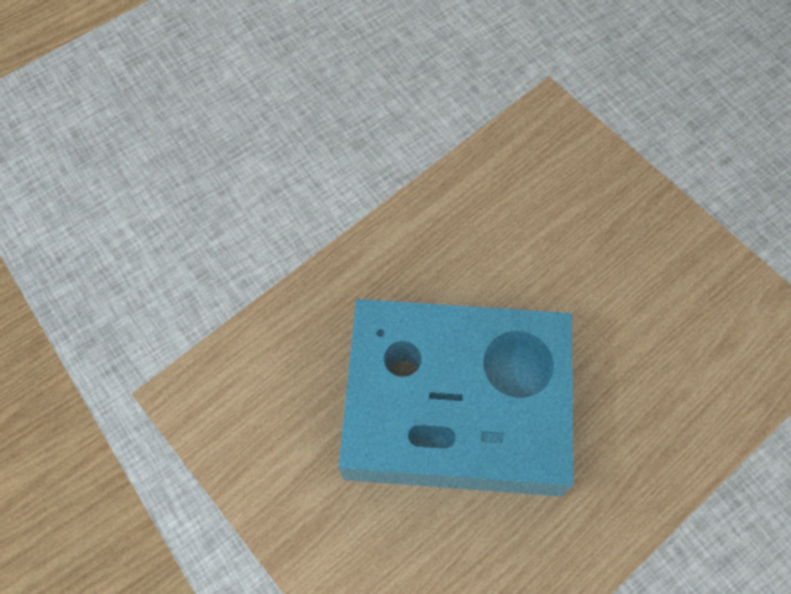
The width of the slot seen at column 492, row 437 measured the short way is 0.008 metres.
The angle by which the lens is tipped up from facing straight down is 23 deg.
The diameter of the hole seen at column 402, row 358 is 0.029 metres.
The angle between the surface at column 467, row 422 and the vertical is 90 deg.
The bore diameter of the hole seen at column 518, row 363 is 0.053 metres.
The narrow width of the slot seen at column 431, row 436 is 0.016 metres.
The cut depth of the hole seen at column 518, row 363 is 0.031 metres.
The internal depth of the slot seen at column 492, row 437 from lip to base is 0.005 metres.
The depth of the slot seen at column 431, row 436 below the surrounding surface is 0.027 metres.
